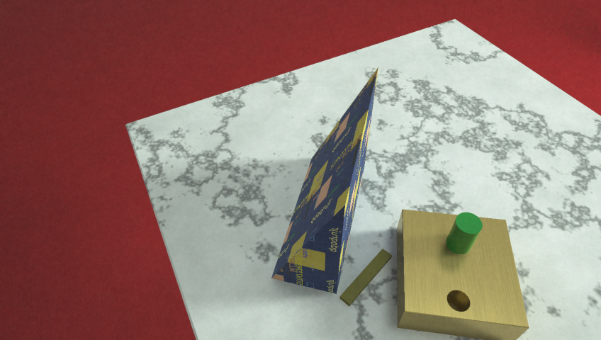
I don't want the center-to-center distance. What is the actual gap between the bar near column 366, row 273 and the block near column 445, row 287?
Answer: 5mm.
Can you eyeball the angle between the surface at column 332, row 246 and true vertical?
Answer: 0°.
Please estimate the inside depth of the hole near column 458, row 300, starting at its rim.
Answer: 25mm.
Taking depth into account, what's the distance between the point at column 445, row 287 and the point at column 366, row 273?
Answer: 72mm.
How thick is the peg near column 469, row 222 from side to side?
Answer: 21mm.
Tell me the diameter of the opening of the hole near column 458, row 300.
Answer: 18mm.
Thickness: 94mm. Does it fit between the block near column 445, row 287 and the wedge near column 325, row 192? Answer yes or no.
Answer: No.
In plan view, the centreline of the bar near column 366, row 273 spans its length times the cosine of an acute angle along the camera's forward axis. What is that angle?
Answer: 44°.
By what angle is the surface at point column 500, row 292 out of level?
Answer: 0°.
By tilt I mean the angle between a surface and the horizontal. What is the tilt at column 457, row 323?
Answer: 90°.
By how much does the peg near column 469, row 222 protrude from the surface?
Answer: 33mm.
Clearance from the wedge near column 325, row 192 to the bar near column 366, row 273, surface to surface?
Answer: 5mm.
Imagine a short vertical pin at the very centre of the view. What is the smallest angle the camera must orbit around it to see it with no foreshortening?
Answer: 49°.
